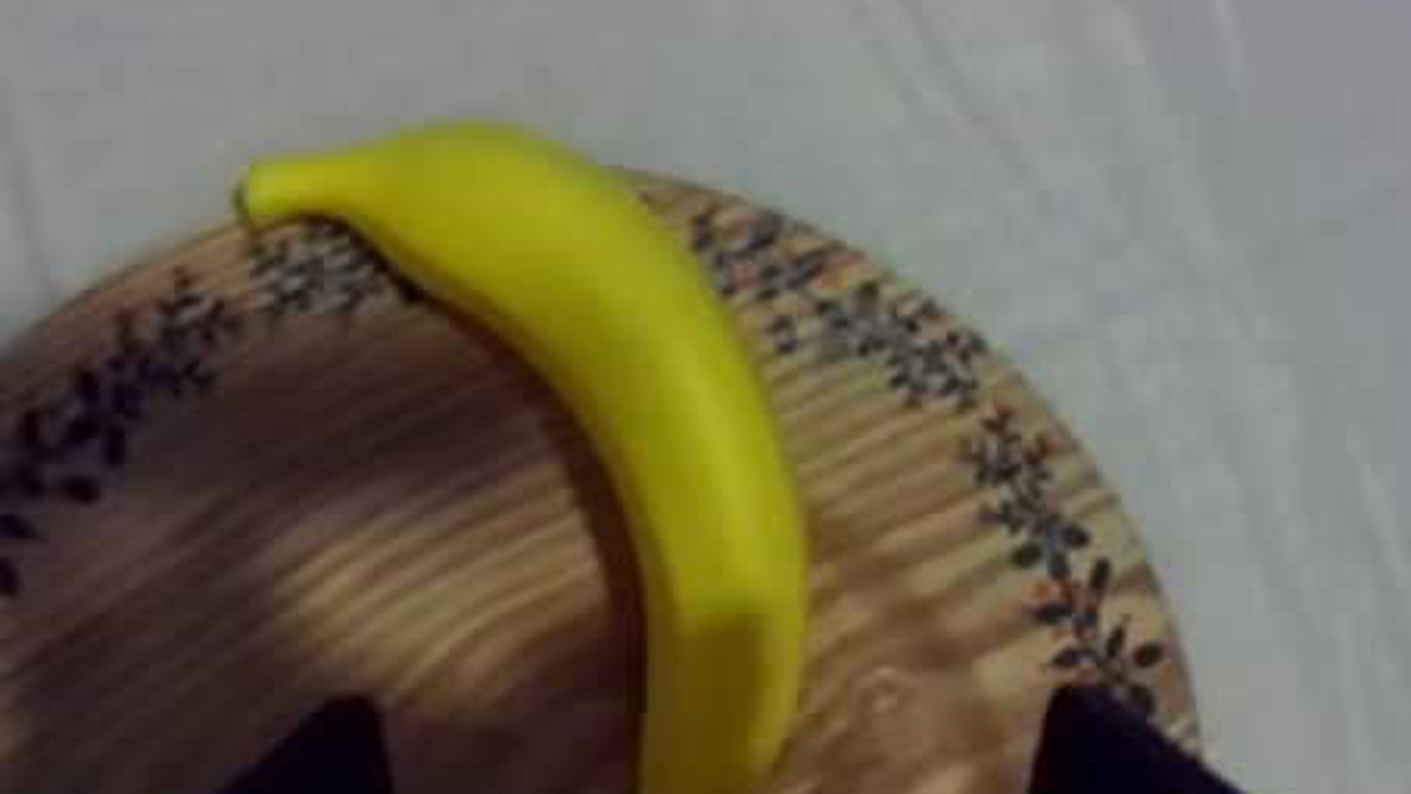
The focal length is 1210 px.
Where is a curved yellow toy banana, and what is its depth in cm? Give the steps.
Location: (649, 446)
Edge pixels: (401, 133), (787, 737)
Apparent size = √((787 - 401)² + (737 - 133)²) = 717 px
Real size ≈ 13.6 cm
Depth = focal length × real size / apparent size = 1210 × 13.6 / 717 = 23.0 cm
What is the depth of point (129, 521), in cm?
21.9
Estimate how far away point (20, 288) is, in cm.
22.3
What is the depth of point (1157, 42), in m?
0.298
